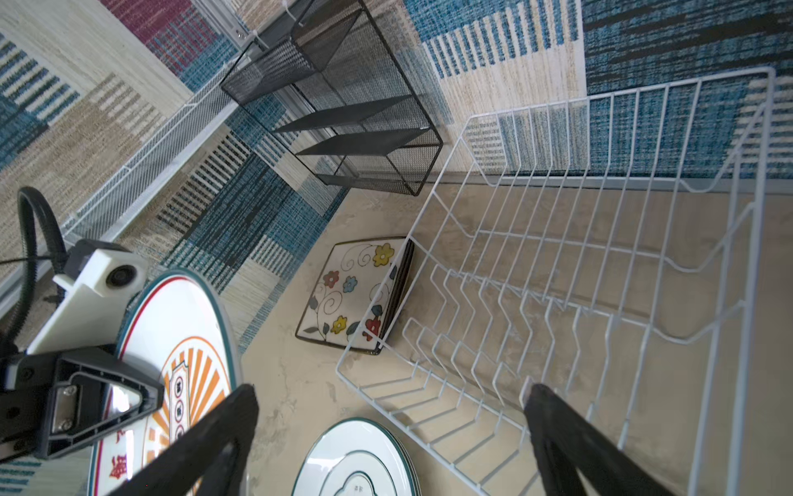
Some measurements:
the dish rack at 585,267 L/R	right
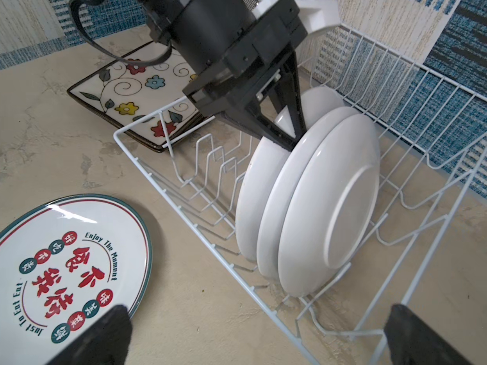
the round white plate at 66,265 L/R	left
